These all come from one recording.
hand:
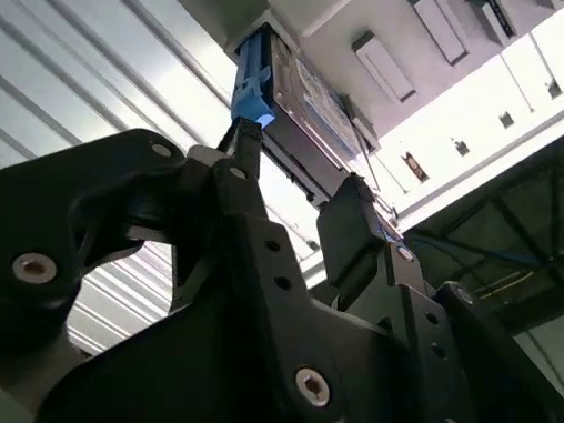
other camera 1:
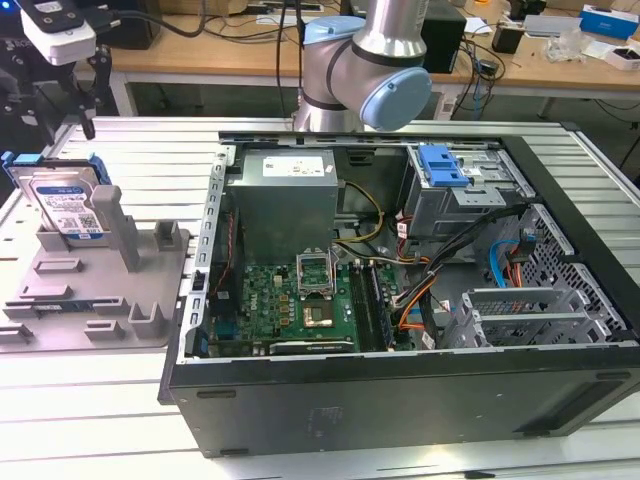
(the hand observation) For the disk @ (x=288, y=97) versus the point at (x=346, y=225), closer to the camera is the point at (x=346, y=225).
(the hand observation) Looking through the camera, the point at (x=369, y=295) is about 0.11 m away.
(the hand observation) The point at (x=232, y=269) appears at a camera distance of 0.08 m.
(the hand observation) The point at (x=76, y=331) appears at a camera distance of 0.49 m.
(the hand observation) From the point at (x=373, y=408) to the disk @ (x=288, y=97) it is 0.15 m.
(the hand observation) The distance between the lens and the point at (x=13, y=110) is 0.34 m.
